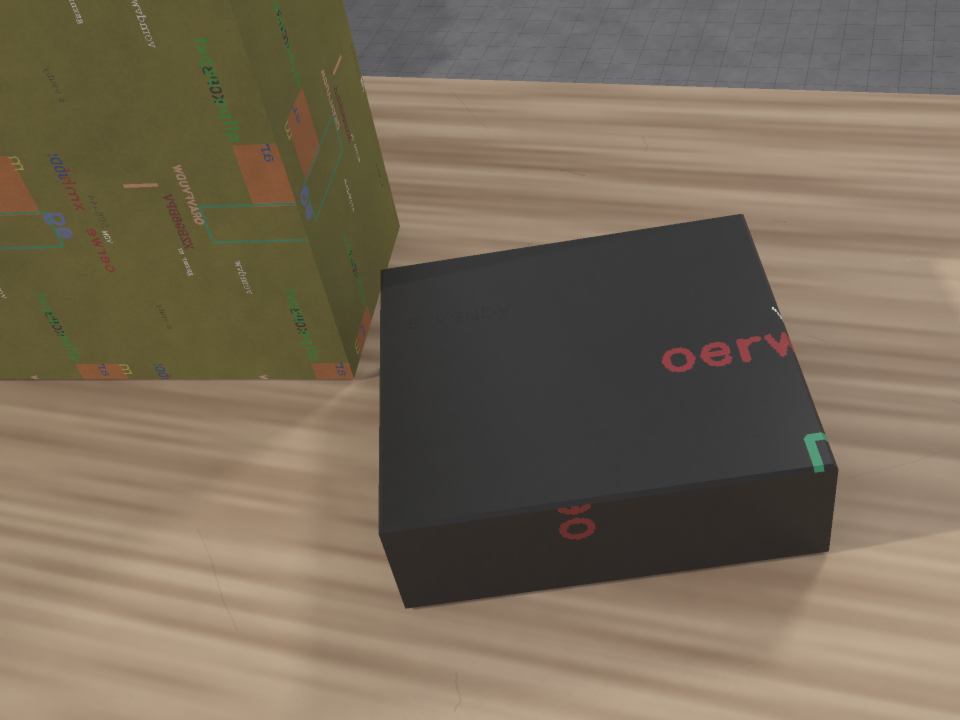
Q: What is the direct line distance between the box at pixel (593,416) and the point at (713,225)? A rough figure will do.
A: 6 cm
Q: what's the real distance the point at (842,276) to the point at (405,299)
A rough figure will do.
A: 10 cm
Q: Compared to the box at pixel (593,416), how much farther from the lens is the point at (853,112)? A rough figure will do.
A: 10 cm
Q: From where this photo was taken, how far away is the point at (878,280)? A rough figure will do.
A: 26 cm
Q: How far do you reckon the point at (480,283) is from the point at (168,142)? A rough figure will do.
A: 7 cm
